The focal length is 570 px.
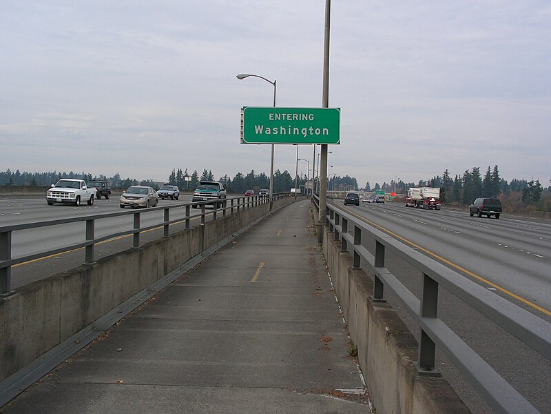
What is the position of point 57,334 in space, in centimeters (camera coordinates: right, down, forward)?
(-261, 152, 686)

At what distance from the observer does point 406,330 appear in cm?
491

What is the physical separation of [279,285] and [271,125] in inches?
584

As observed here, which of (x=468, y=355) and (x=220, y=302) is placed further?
(x=220, y=302)

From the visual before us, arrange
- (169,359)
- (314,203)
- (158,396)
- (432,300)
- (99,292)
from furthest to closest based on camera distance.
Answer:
1. (314,203)
2. (99,292)
3. (169,359)
4. (158,396)
5. (432,300)

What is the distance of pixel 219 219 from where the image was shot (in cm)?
2072

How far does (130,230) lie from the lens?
10164mm

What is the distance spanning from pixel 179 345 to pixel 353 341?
2297 millimetres

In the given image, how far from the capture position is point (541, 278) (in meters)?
14.0

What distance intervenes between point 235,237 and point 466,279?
1998 cm

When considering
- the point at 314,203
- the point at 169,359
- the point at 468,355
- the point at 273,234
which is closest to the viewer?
the point at 468,355

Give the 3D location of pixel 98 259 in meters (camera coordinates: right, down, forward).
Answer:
(-2.69, 0.79, 8.70)

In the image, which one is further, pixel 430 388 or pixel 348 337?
pixel 348 337

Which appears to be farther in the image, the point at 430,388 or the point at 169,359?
the point at 169,359

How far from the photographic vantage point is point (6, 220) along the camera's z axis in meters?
22.9

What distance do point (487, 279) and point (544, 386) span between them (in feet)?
25.0

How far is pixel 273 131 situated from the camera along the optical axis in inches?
1030

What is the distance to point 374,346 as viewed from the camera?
559 cm

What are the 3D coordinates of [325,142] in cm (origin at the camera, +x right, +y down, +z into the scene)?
(213, -275, 2447)

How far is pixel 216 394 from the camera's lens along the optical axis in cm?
586

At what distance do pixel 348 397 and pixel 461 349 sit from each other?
2.90 meters

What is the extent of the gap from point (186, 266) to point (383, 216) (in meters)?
33.7

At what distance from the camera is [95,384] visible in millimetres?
6031
